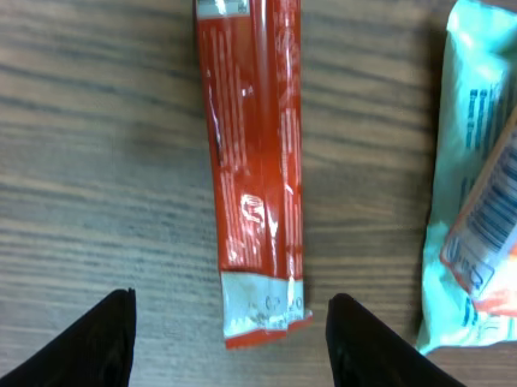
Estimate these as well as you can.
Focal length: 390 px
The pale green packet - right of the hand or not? yes
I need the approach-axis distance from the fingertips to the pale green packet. 3.6 cm
